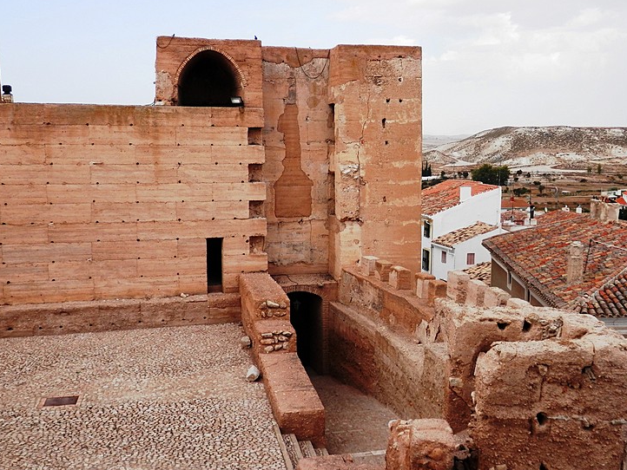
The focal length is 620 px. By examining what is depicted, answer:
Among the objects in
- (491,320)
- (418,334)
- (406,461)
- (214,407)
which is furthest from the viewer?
(418,334)

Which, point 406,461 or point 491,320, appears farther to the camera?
point 491,320

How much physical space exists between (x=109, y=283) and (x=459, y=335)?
28.3 ft

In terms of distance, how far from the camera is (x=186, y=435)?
7853 mm

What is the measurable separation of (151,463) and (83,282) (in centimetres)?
646

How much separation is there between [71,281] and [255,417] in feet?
20.2

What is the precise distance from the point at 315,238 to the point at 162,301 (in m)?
4.23

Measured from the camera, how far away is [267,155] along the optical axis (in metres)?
14.6

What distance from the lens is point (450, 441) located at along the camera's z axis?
17.1 feet

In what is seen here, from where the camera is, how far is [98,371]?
1001 cm

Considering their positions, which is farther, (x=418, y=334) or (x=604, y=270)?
(x=604, y=270)

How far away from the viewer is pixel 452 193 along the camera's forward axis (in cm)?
3224

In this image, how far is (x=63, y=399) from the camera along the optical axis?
8.93m

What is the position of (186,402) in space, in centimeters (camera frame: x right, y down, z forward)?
(-180, 238, 881)

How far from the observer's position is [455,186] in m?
33.7

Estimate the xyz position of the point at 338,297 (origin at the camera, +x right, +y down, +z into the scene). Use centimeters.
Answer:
(59, 149, 1477)

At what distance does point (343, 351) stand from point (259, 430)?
6.07m

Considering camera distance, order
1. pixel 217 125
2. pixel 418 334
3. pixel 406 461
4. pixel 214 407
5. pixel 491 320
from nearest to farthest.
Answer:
1. pixel 406 461
2. pixel 491 320
3. pixel 214 407
4. pixel 418 334
5. pixel 217 125

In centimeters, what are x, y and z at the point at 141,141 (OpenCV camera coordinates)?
(-351, -190, 1274)

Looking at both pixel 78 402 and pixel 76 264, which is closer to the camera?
pixel 78 402

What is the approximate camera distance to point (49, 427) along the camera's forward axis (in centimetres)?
806

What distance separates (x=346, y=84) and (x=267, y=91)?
184 centimetres

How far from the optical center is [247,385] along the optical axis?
9475 millimetres
